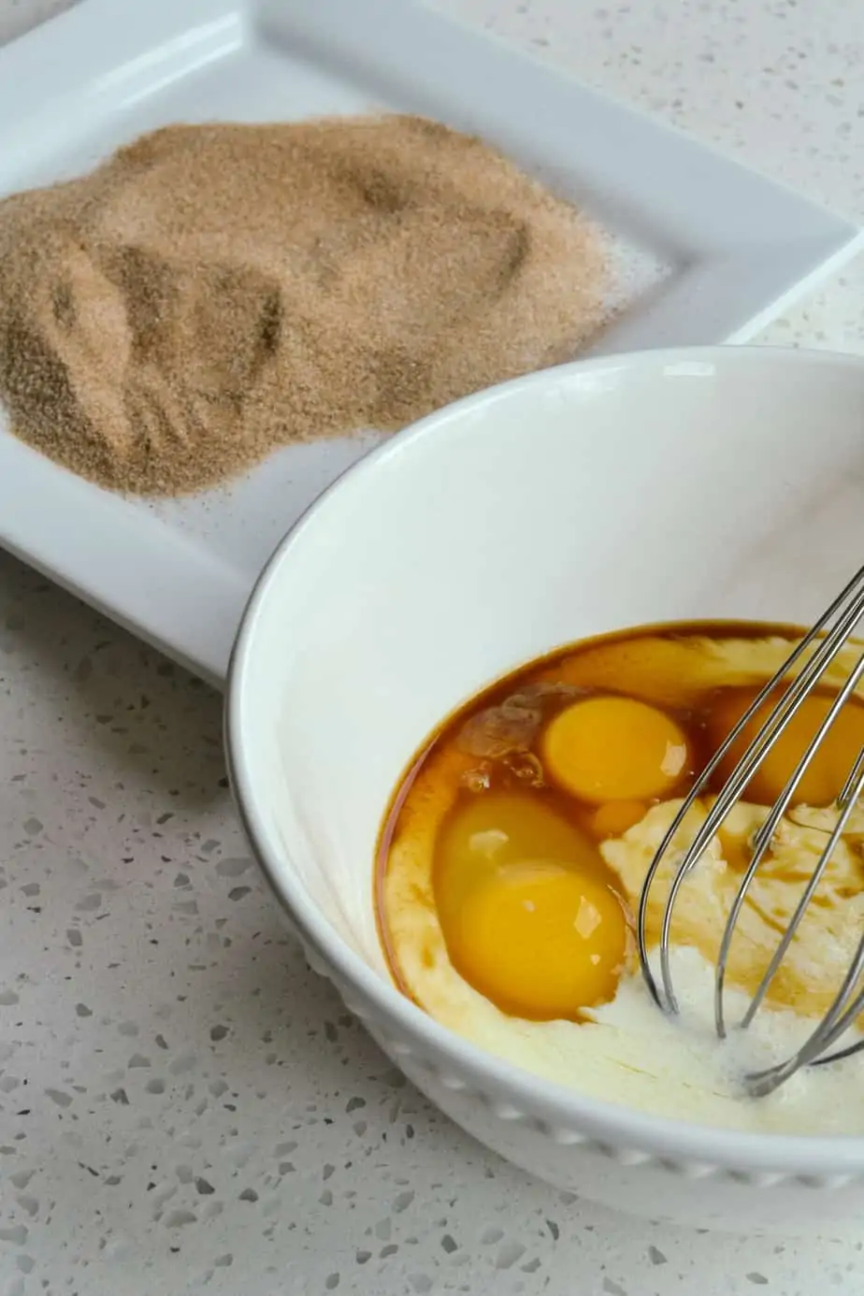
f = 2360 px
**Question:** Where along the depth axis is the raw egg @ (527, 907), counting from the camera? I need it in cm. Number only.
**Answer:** 52.6

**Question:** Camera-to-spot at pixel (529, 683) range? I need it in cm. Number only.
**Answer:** 59.2

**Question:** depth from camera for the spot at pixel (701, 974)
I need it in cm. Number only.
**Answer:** 51.7

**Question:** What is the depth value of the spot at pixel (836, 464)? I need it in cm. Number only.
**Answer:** 57.9

